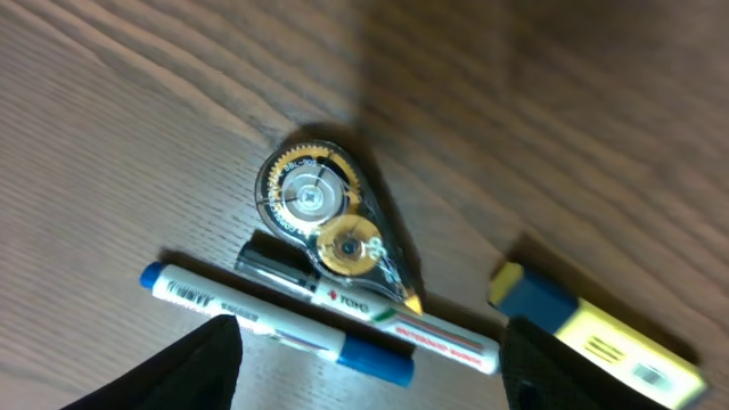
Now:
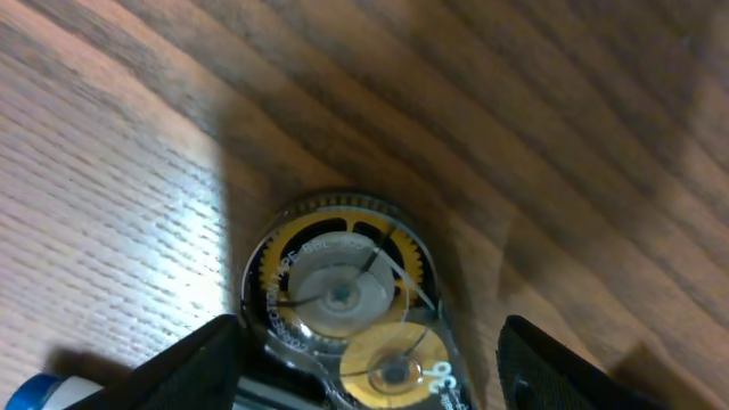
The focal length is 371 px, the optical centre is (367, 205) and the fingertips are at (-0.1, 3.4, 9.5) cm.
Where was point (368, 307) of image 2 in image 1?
[327, 204]
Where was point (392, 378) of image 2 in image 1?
[346, 250]
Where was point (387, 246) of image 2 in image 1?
[338, 171]
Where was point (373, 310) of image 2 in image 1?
[330, 206]
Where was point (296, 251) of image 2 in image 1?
[285, 172]
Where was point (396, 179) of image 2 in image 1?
[339, 131]
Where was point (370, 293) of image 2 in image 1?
[327, 196]
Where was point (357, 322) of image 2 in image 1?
[322, 214]
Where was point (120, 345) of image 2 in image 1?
[196, 246]
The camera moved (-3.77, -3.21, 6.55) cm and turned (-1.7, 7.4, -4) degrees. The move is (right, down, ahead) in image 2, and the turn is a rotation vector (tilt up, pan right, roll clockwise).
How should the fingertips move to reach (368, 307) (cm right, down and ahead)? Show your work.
In image 1: (327, 204)
Lens distortion: small
With the camera's turn undone = (327, 204) rotated by (1.7, -7.4, 4) degrees = (278, 188)
Shift in y = 188 − 307 = -119 px
Pixels from centre = 188 − 205 = -17 px
Depth = (focal length × move down − pixels from centre × move ahead) ÷ shift = (371 × (-3.21) − (-17) × 6.55) ÷ (-119) = (-1190.91 − (-111.35)) ÷ (-119) = -1079.56 ÷ (-119) = 9.1 cm
Right of the camera = (x − centre x) × depth ÷ focal length = (368 − 367) × 9.1 ÷ 371 = 0.0 cm
Down from the camera = (y − centre y) × depth ÷ focal length = (307 − 205) × 9.1 ÷ 371 = 2.5 cm
Offset = (right, down, depth) − fingertips = (0.0, 2.5, 9.1) − (-0.1, 3.4, 9.5) = (0.1, -0.9, -0.4) cm
Between the fingers? yes
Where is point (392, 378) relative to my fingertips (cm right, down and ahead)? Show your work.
In image 1: (346, 250)
Lens distortion: small
With the camera's turn undone = (346, 250) rotated by (1.7, -7.4, 4) degrees = (295, 236)
Shift in y = 236 − 378 = -142 px
Pixels from centre = 236 − 205 = 31 px
Depth = (focal length × move down − pixels from centre × move ahead) ÷ shift = (371 × (-3.21) − 31 × 6.55) ÷ (-142) = (-1190.91 − 203.05) ÷ (-142) = -1393.96 ÷ (-142) = 9.8 cm
Right of the camera = (x − centre x) × depth ÷ focal length = (392 − 367) × 9.8 ÷ 371 = 0.7 cm
Down from the camera = (y − centre y) × depth ÷ focal length = (378 − 205) × 9.8 ÷ 371 = 4.6 cm
Offset = (right, down, depth) − fingertips = (0.7, 4.6, 9.8) − (-0.1, 3.4, 9.5) = (0.8, 1.2, 0.3) cm
Between the fingers? maybe
